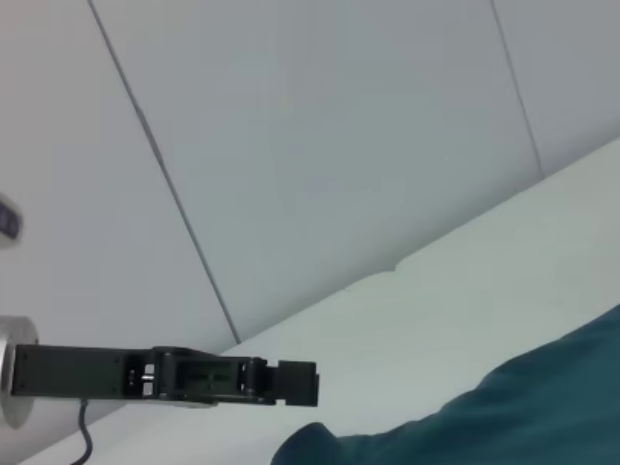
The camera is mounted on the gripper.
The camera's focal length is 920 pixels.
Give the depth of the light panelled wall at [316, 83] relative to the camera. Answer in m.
Roughly 0.895 m
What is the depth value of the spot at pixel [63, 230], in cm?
Roughly 81.9 cm
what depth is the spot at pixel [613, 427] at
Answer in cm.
Roughly 48.4 cm
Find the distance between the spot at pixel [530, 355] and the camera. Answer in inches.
Roughly 22.9 in
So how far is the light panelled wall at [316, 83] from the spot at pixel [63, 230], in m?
Roughly 0.273 m
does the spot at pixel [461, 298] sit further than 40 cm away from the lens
Yes
